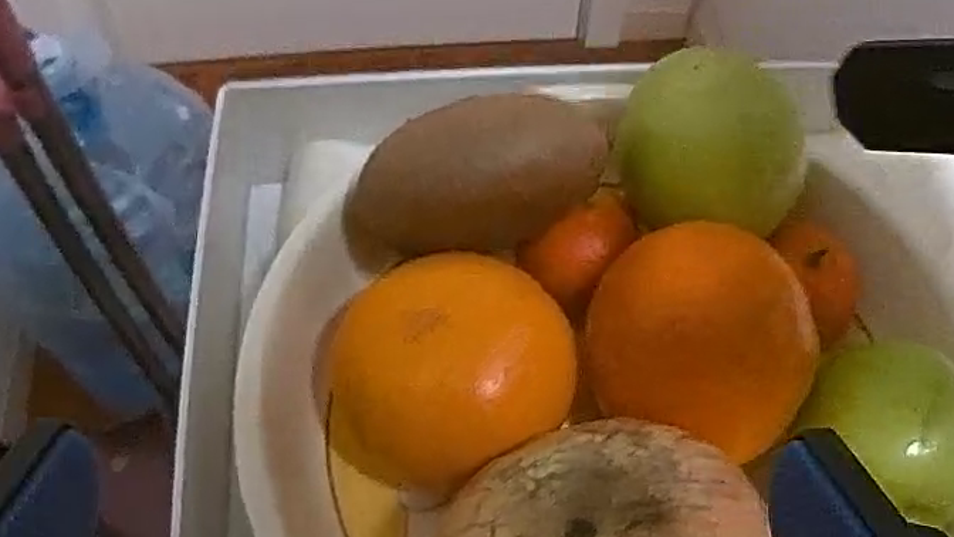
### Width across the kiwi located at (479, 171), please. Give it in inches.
About 1.5 in, judging by the image.

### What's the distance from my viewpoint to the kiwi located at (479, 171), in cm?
20.6 cm or so.

